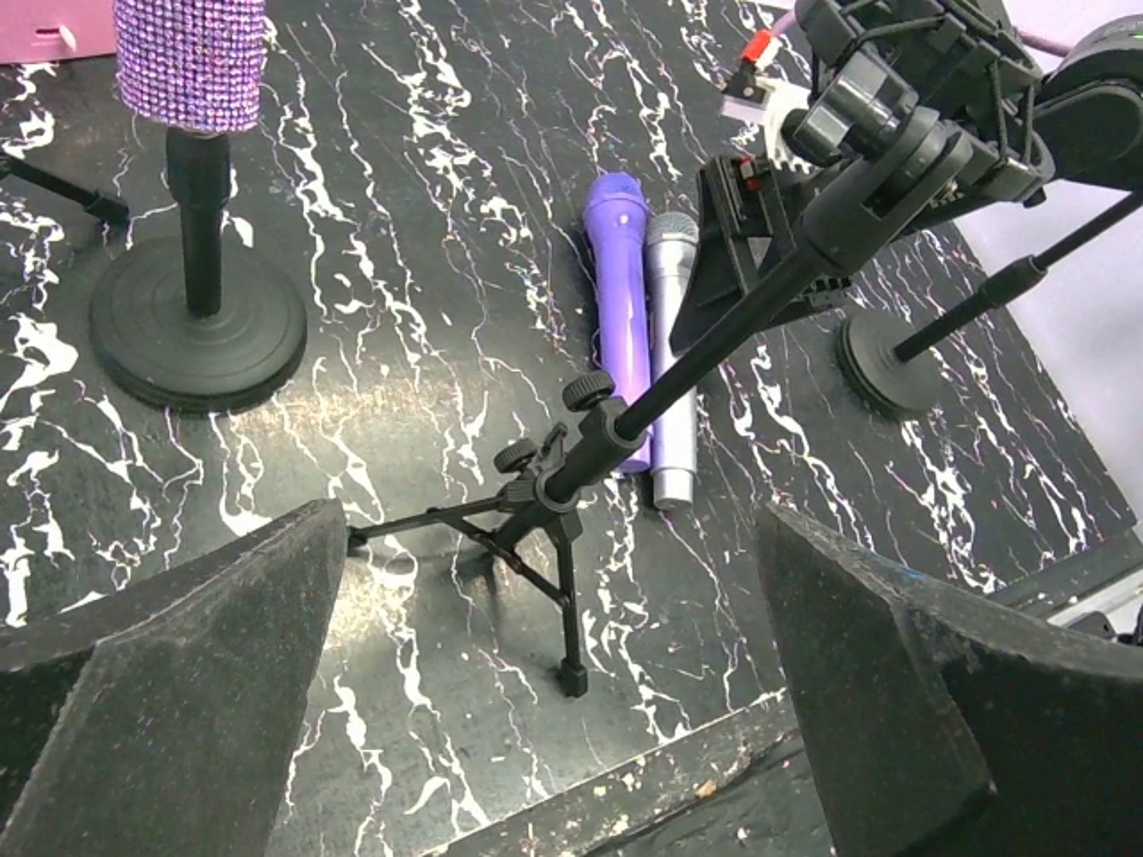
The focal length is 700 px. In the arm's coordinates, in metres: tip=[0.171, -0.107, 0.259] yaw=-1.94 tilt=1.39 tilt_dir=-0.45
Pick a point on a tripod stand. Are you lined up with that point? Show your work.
Tripod stand: pixel (109, 209)
Where the gripper would land if lowered vertically: (353, 685)
Offset right in the picture ≈ -0.172 m
Offset up in the picture ≈ 0.243 m
Picture right, in the arm's axes = (cos(yaw), sin(yaw)) = (cos(-1.94), sin(-1.94)) = (-0.361, -0.933)
Picture up, in the arm's axes = (-sin(yaw), cos(yaw)) = (0.933, -0.361)
Move = offset right * picture right + offset up * picture up = -0.172 * (-0.361, -0.933) + 0.243 * (0.933, -0.361) = (0.289, 0.073) m
Target = tip + move = (0.171, -0.107) + (0.289, 0.073) = (0.460, -0.034) m
Distance to move = sqrt(0.289^2 + 0.073^2) = 0.298 m
Lined up (within 0.02 m)? 0.298 >= 0.02, so no
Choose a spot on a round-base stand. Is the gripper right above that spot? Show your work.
Round-base stand: pixel (188, 365)
Where the gripper would land if lowered vertically: (353, 685)
Offset right in the picture ≈ -0.110 m
Offset up in the picture ≈ 0.151 m
Picture right, in the arm's axes = (cos(yaw), sin(yaw)) = (cos(-1.94), sin(-1.94)) = (-0.361, -0.933)
Picture up, in the arm's axes = (-sin(yaw), cos(yaw)) = (0.933, -0.361)
Move = offset right * picture right + offset up * picture up = -0.110 * (-0.361, -0.933) + 0.151 * (0.933, -0.361) = (0.181, 0.048) m
Target = tip + move = (0.171, -0.107) + (0.181, 0.048) = (0.352, -0.059) m
Distance to move = sqrt(0.181^2 + 0.048^2) = 0.187 m
Lined up (within 0.02 m)? 0.187 >= 0.02, so no
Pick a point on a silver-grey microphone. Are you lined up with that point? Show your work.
Silver-grey microphone: pixel (672, 232)
Where the gripper would land if lowered vertically: (353, 685)
Offset right in the picture ≈ 0.180 m
Offset up in the picture ≈ 0.327 m
Picture right, in the arm's axes = (cos(yaw), sin(yaw)) = (cos(-1.94), sin(-1.94)) = (-0.361, -0.933)
Picture up, in the arm's axes = (-sin(yaw), cos(yaw)) = (0.933, -0.361)
Move = offset right * picture right + offset up * picture up = 0.180 * (-0.361, -0.933) + 0.327 * (0.933, -0.361) = (0.240, -0.286) m
Target = tip + move = (0.171, -0.107) + (0.240, -0.286) = (0.411, -0.393) m
Distance to move = sqrt(0.240^2 + (-0.286)^2) = 0.373 m
Lined up (within 0.02 m)? 0.373 >= 0.02, so no
